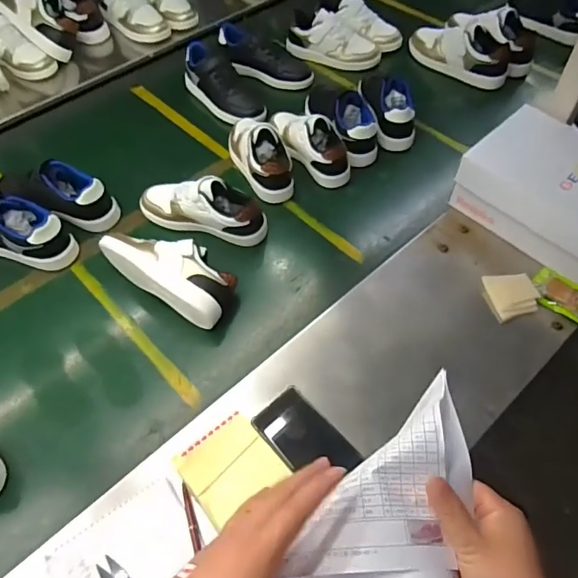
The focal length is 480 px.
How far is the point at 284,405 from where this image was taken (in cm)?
62.2

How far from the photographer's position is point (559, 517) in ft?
3.84

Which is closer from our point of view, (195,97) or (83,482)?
(83,482)

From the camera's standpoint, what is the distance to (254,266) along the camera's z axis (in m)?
0.80

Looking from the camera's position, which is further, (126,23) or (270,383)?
(126,23)

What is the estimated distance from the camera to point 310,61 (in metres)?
1.03

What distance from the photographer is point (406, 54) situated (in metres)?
1.10

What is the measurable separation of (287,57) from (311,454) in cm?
82.1

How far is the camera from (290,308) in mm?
745

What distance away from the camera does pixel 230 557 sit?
0.30 m

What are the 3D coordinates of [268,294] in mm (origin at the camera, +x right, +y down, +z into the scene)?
(-32, 8, 764)

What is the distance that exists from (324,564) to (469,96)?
3.345ft

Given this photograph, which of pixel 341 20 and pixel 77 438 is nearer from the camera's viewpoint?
pixel 77 438

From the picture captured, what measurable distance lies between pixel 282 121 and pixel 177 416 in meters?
0.58

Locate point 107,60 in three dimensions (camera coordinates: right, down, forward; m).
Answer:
(-0.434, -0.547, 1.150)

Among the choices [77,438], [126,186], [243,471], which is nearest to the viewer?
[243,471]

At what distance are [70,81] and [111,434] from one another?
0.82m

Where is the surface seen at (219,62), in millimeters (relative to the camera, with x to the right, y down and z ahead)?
(-139, -451, 959)

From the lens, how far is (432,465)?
0.35 meters

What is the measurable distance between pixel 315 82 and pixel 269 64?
0.10 meters

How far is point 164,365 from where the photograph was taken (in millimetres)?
702

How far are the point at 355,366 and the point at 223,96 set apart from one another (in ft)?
2.00

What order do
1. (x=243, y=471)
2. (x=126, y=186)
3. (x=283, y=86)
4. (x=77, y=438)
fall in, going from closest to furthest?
(x=243, y=471) → (x=77, y=438) → (x=126, y=186) → (x=283, y=86)
